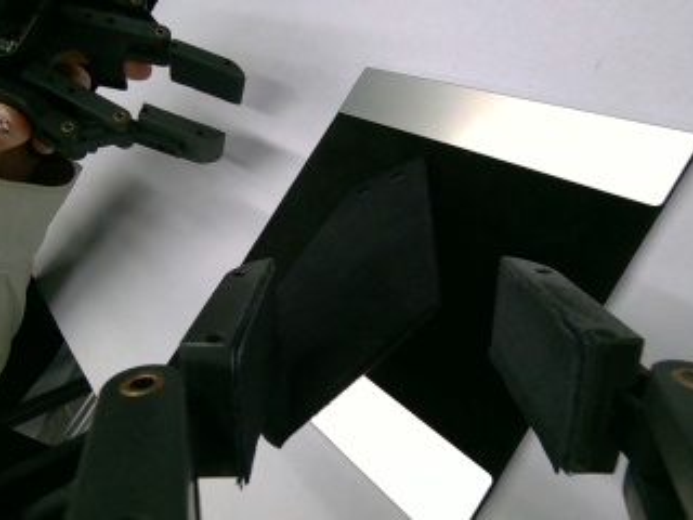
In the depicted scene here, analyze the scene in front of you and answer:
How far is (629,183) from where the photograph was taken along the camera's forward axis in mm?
167

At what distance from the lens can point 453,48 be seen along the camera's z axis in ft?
0.76

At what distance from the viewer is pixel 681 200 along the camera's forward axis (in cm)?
15.8

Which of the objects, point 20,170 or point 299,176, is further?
point 20,170

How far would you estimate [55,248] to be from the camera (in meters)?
0.37

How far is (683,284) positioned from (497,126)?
0.312 ft

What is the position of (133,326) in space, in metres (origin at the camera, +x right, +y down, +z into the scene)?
(-0.130, 0.040, 0.286)

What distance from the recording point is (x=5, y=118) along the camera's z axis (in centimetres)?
22.5

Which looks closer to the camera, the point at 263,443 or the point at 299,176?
the point at 263,443

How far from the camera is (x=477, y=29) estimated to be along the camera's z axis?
22.8 cm

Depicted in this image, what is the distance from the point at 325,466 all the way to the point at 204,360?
5.44 inches

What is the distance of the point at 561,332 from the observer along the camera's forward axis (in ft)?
0.25

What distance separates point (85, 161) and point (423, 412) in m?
0.36

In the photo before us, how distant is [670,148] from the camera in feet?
0.54

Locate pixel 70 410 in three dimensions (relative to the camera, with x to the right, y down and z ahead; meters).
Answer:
(-0.829, 0.452, 1.404)

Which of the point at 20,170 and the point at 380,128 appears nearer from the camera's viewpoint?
the point at 380,128

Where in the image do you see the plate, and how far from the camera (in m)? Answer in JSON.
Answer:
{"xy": [538, 139], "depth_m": 0.191}
